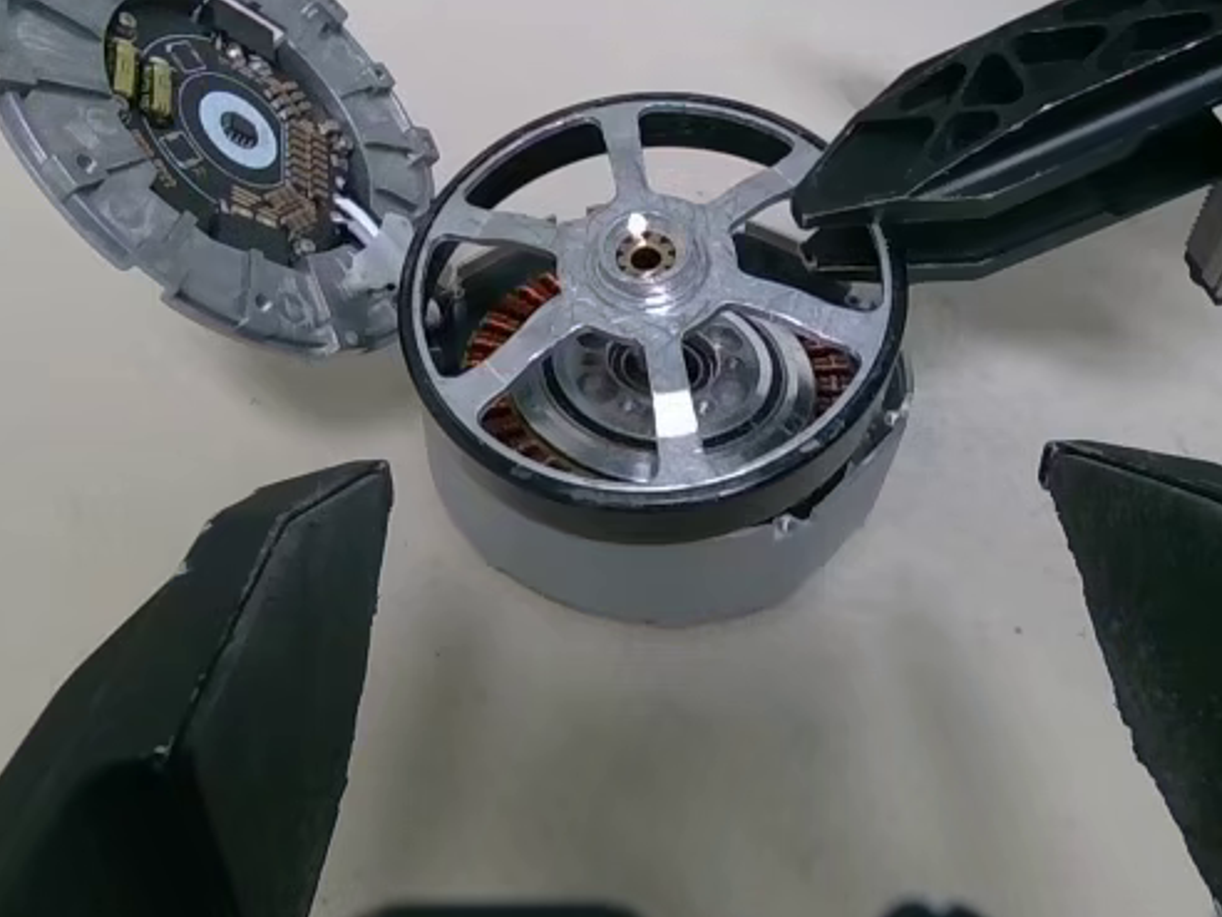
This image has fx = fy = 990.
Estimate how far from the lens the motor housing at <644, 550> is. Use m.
0.15 meters

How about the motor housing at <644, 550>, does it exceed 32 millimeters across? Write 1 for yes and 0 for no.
1

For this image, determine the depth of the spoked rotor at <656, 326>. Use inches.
6 inches

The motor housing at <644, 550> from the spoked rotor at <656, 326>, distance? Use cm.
4 centimeters

